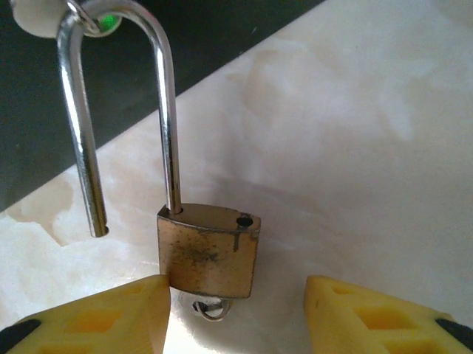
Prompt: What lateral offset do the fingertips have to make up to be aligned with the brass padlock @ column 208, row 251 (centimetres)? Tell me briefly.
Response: Best guess: 0.9 cm left.

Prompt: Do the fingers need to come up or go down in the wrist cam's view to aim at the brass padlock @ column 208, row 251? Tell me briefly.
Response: It has to go up to point at the brass padlock @ column 208, row 251.

